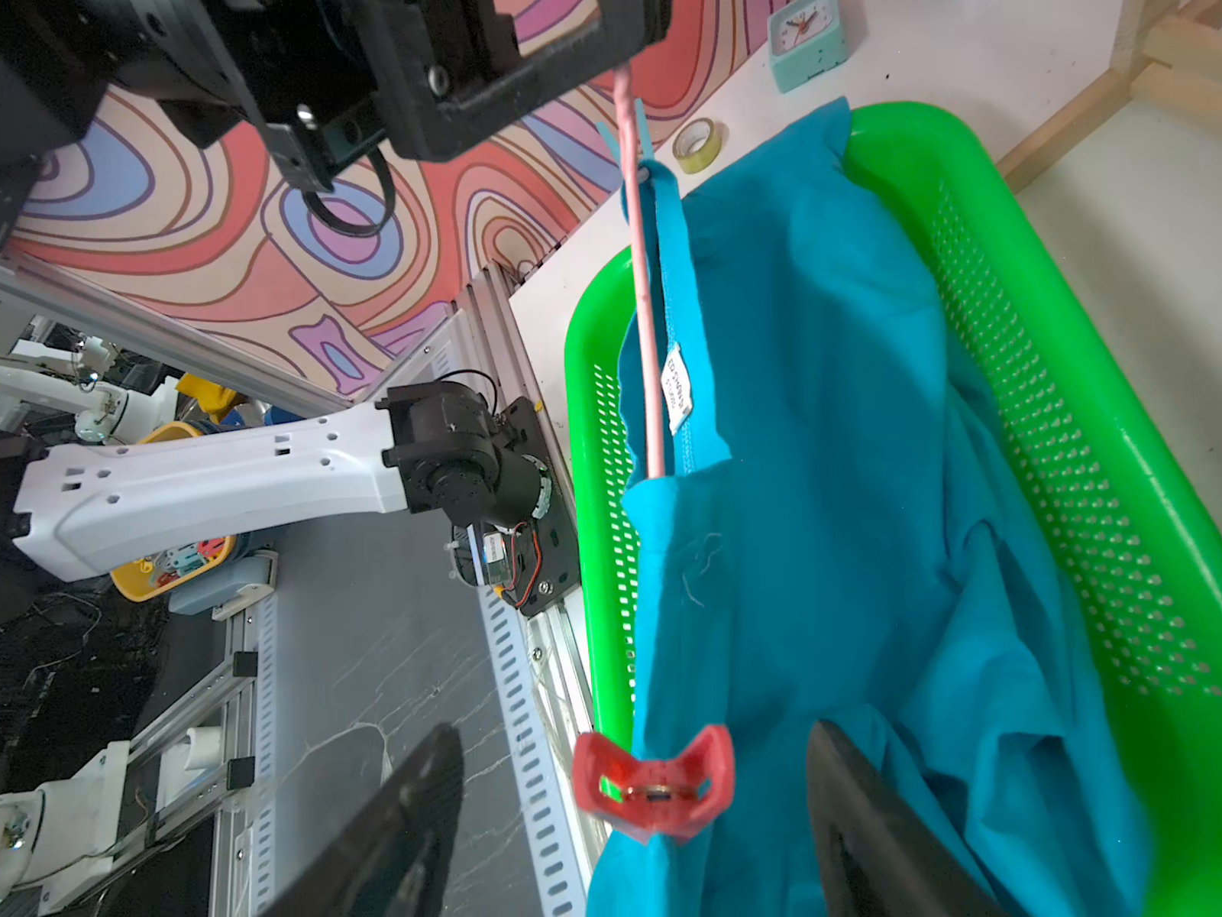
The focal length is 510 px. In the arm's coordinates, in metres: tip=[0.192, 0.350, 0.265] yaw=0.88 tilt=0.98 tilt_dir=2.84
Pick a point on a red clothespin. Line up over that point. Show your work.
Red clothespin: pixel (652, 785)
Going straight down, the gripper lands at: (717, 745)
Gap right in the picture ≈ -0.016 m
Gap up in the picture ≈ -0.009 m
Picture right, in the arm's axes = (cos(yaw), sin(yaw)) = (cos(0.88), sin(0.88)) = (0.637, 0.771)
Picture up, in the arm's axes = (-sin(yaw), cos(yaw)) = (-0.771, 0.637)
Move = gap right × picture right + gap up × picture up = -0.016 × (0.637, 0.771) + (-0.009) × (-0.771, 0.637) = (-0.003, -0.018) m
New position = tip + move = (0.192, 0.350) + (-0.003, -0.018) = (0.189, 0.332) m
Distance to move = √((-0.003)² + (-0.018)²) = 0.018 m
Already lined up (within 0.02 m)? 0.018 < 0.02, so yes
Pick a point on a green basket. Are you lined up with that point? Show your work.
Green basket: pixel (1197, 556)
Going straight down, the gripper lands at: (717, 745)
Gap right in the picture ≈ 0.130 m
Gap up in the picture ≈ 0.053 m
Picture right, in the arm's axes = (cos(yaw), sin(yaw)) = (cos(0.88), sin(0.88)) = (0.637, 0.771)
Picture up, in the arm's axes = (-sin(yaw), cos(yaw)) = (-0.771, 0.637)
Move = gap right × picture right + gap up × picture up = 0.130 × (0.637, 0.771) + 0.053 × (-0.771, 0.637) = (0.042, 0.134) m
New position = tip + move = (0.192, 0.350) + (0.042, 0.134) = (0.234, 0.484) m
Distance to move = √(0.042² + 0.134²) = 0.140 m
Lined up (within 0.02 m)? 0.140 ≥ 0.02, so no
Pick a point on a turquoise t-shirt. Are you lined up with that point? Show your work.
Turquoise t-shirt: pixel (840, 477)
Going straight down, the gripper lands at: (717, 745)
Gap right in the picture ≈ 0.015 m
Gap up in the picture ≈ 0.116 m
Picture right, in the arm's axes = (cos(yaw), sin(yaw)) = (cos(0.88), sin(0.88)) = (0.637, 0.771)
Picture up, in the arm's axes = (-sin(yaw), cos(yaw)) = (-0.771, 0.637)
Move = gap right × picture right + gap up × picture up = 0.015 × (0.637, 0.771) + 0.116 × (-0.771, 0.637) = (-0.080, 0.085) m
New position = tip + move = (0.192, 0.350) + (-0.080, 0.085) = (0.112, 0.435) m
Distance to move = √((-0.080)² + 0.085²) = 0.117 m
Lined up (within 0.02 m)? 0.117 ≥ 0.02, so no
